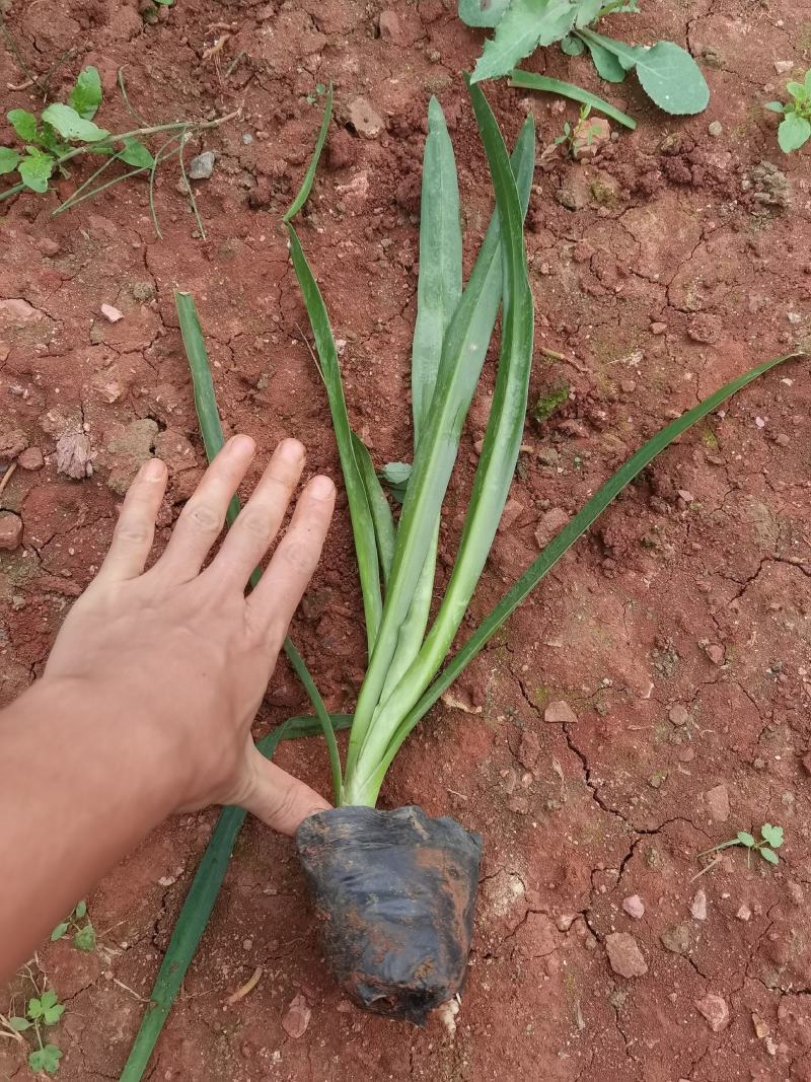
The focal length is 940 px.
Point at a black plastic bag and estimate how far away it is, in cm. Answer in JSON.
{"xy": [391, 904], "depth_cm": 42.3}
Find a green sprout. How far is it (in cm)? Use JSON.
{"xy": [754, 845], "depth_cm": 49.7}
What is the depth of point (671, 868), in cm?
49.5
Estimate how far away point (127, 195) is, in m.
0.574
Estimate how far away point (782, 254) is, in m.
0.588
